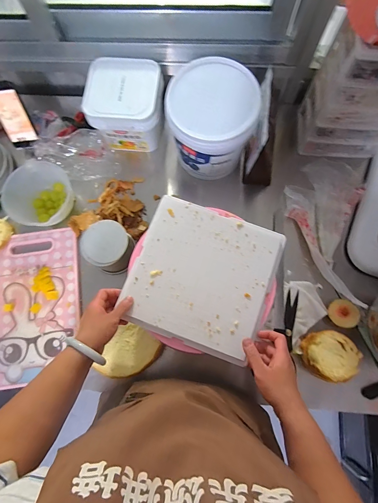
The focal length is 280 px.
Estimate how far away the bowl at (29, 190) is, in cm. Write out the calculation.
Endpoints: (0, 199), (74, 198)
Physical span ≈ 18.2 cm
Apparent span = √((74 - 0)² + (199 - 198)²) = 74 px
Distance from the camera = focal length × physical span / apparent span = 280 × 18.2 / 74 = 68.9 cm
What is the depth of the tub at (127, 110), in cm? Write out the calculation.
Endpoints: (123, 58), (124, 151)
Physical span ≈ 23.5 cm
Apparent span = √((124 - 123)² + (151 - 58)²) = 93 px
Distance from the camera = focal length × physical span / apparent span = 280 × 23.5 / 93 = 70.8 cm
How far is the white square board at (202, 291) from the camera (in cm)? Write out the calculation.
Endpoints: (129, 271), (261, 320)
Physical span ≈ 27.6 cm
Apparent span = √((261 - 129)² + (320 - 271)²) = 141 px
Distance from the camera = focal length × physical span / apparent span = 280 × 27.6 / 141 = 54.8 cm
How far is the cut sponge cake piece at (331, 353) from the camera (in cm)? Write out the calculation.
Endpoints: (301, 356), (362, 356)
Physical span ≈ 13.1 cm
Apparent span = 362 - 301 = 61 px
Distance from the camera = focal length × physical span / apparent span = 280 × 13.1 / 61 = 60.1 cm
